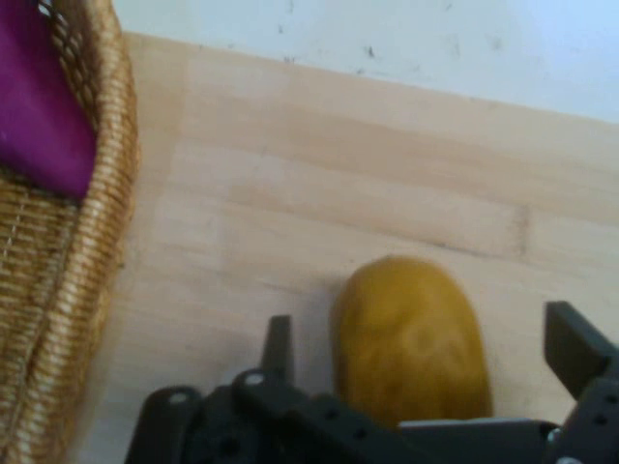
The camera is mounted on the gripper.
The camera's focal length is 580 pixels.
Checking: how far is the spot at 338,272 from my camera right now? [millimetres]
Approximately 247 millimetres.
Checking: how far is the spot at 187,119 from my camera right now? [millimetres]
Approximately 266 millimetres.
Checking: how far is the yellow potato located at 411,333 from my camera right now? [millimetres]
Approximately 174 millimetres.
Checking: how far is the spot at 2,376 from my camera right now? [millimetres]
Approximately 233 millimetres.
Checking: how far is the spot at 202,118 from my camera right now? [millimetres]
Approximately 266 millimetres.
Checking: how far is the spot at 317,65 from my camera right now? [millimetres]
Approximately 272 millimetres.
